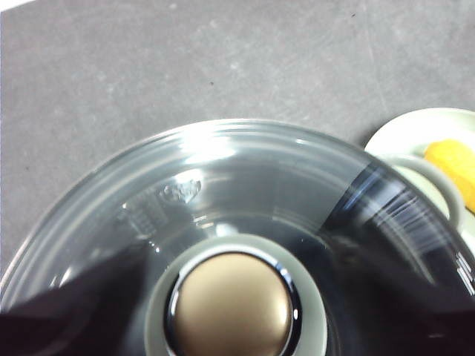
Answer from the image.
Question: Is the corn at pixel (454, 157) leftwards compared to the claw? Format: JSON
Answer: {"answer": false}

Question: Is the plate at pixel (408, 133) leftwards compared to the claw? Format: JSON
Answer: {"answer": false}

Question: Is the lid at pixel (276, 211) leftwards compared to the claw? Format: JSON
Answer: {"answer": false}

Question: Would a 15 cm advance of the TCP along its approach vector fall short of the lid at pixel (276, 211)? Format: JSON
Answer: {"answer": false}

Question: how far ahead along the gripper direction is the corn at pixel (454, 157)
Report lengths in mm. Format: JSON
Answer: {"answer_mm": 192}

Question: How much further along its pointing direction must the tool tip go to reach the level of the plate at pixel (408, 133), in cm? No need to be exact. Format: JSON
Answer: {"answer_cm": 25}

